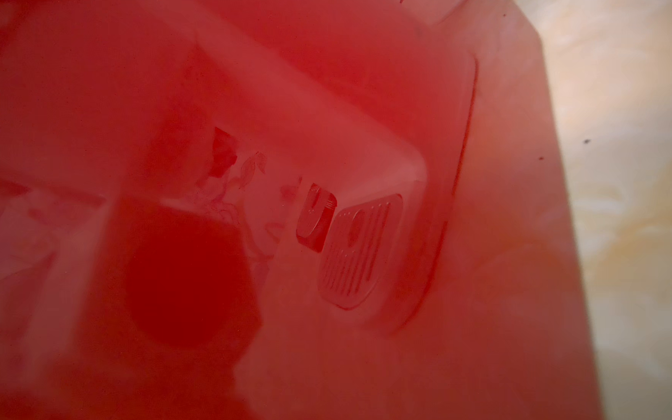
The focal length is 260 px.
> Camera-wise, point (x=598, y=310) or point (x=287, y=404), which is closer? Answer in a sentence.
Out of point (x=598, y=310) and point (x=287, y=404), closest to the camera is point (x=598, y=310).
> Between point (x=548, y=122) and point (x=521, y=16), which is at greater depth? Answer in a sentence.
Comparing how far point (x=548, y=122) and point (x=521, y=16) are from the camera, the farther is point (x=521, y=16).
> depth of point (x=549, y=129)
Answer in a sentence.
Point (x=549, y=129) lies at roughly 4.2 in from the camera.
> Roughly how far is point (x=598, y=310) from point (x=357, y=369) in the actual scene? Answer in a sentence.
The segment joining point (x=598, y=310) and point (x=357, y=369) has a length of 2.9 in.
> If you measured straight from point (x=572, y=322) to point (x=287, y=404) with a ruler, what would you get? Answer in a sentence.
The direct distance between point (x=572, y=322) and point (x=287, y=404) works out to 6.5 in.
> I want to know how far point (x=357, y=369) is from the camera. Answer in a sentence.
Point (x=357, y=369) has a depth from the camera of 3.0 in.
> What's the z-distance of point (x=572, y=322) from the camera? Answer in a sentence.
Along the camera's viewing axis, point (x=572, y=322) is 3.2 in out.
